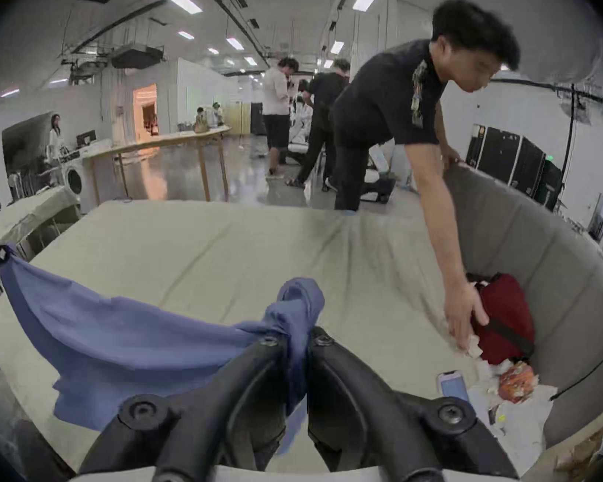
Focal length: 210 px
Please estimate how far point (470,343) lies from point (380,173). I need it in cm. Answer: I'd say 216 centimetres.
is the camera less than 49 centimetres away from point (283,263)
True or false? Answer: False
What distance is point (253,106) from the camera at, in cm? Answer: Close to 629 centimetres.
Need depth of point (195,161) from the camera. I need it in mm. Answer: The depth is 3958 millimetres.
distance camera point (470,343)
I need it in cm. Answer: Close to 38 centimetres.
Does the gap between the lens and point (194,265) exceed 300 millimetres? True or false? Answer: True
